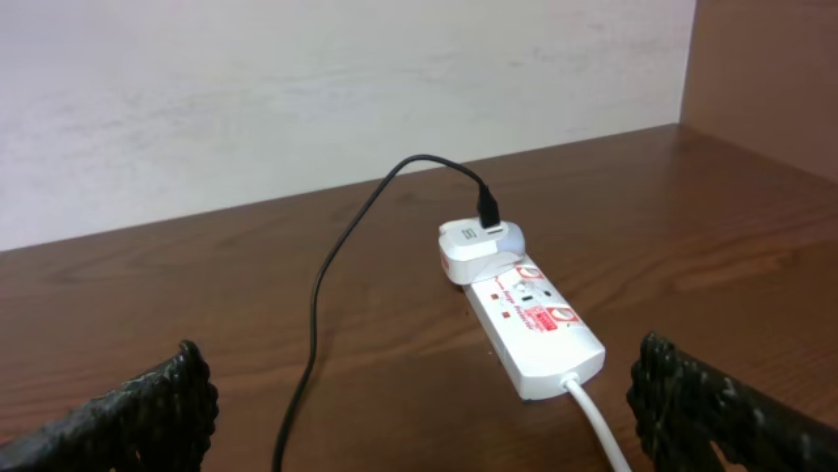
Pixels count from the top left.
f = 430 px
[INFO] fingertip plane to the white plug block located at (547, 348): 0.153 m.
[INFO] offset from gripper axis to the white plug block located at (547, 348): Right 0.087 m and down 0.114 m.
